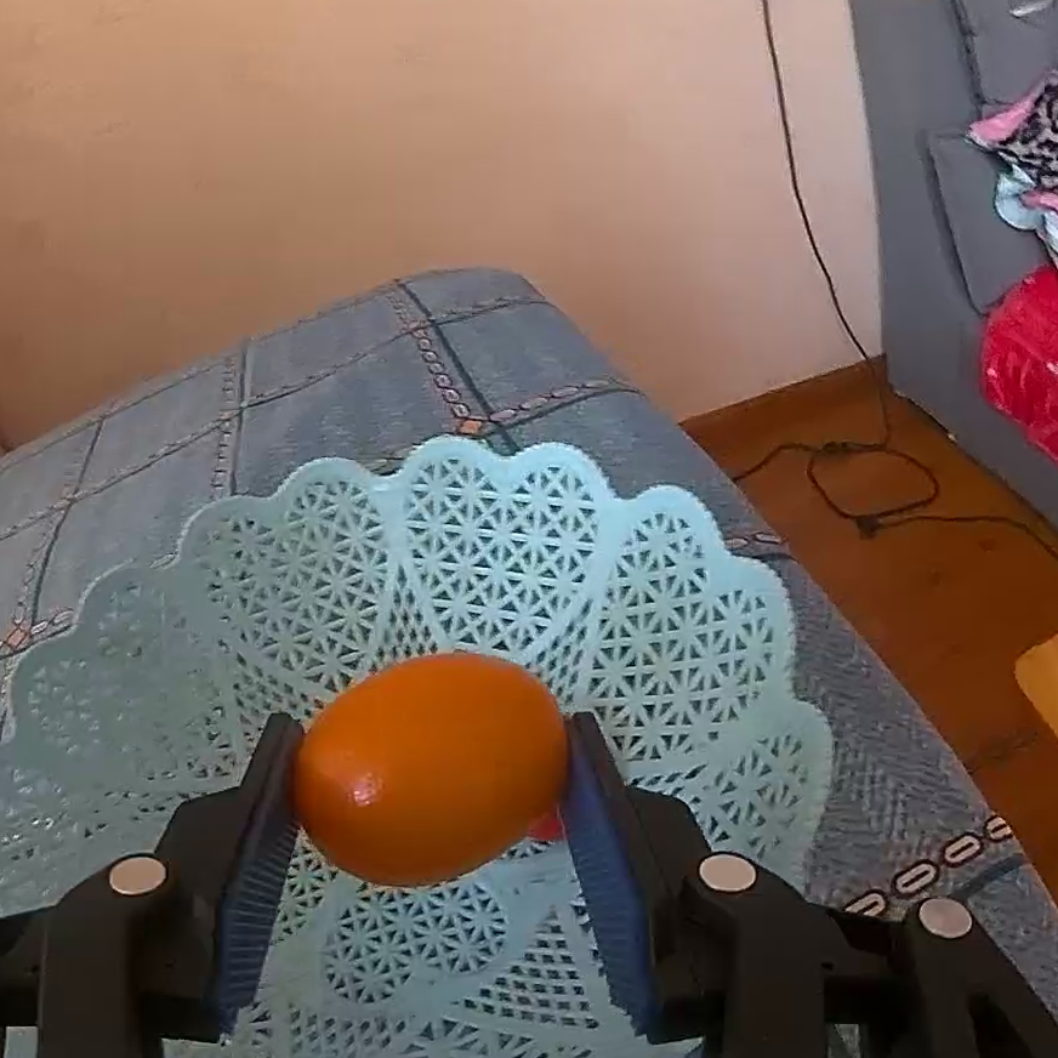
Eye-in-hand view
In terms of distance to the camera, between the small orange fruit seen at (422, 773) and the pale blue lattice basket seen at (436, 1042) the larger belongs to the pale blue lattice basket.
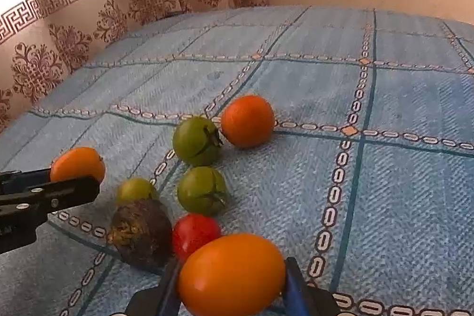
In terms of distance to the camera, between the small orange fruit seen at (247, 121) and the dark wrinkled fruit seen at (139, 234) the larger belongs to the small orange fruit.
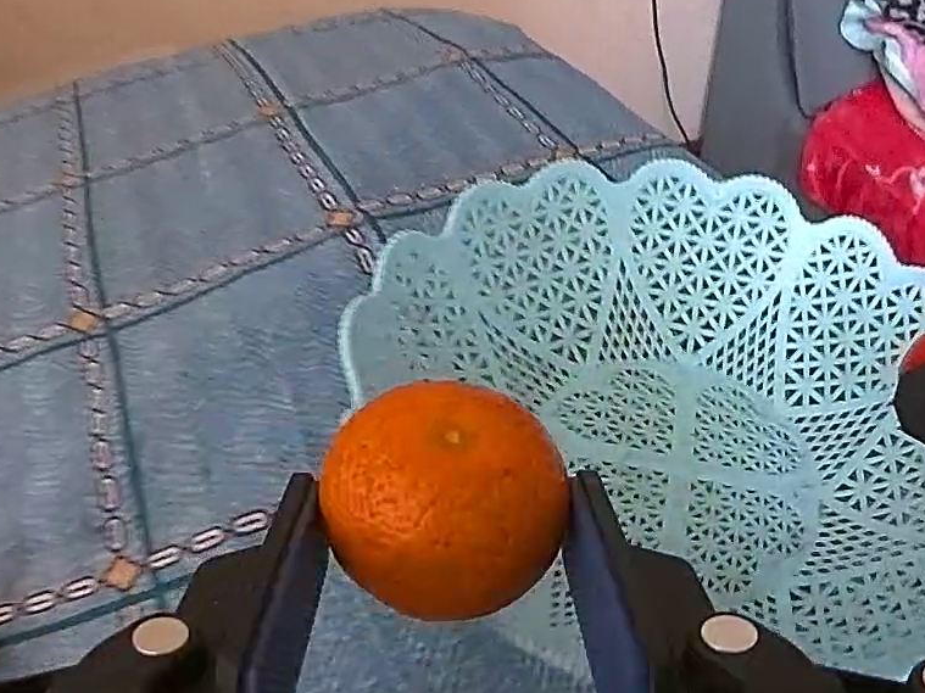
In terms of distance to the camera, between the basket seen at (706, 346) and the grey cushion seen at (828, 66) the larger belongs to the grey cushion.
